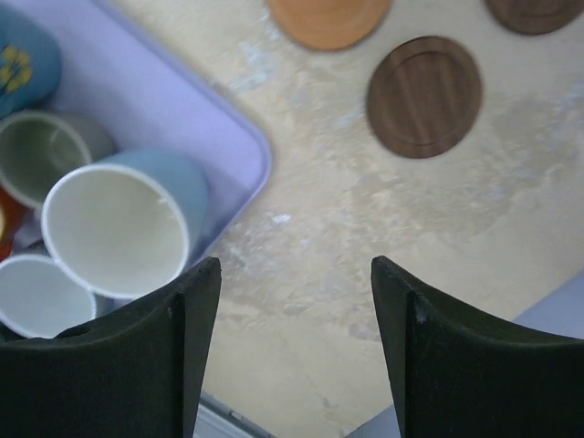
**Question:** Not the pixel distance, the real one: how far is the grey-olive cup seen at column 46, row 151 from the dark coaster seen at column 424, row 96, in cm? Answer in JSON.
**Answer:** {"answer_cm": 29.2}

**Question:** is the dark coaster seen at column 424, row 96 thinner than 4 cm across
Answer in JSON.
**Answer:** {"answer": false}

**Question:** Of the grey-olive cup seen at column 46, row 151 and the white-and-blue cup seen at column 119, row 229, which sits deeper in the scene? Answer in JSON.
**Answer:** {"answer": "grey-olive cup"}

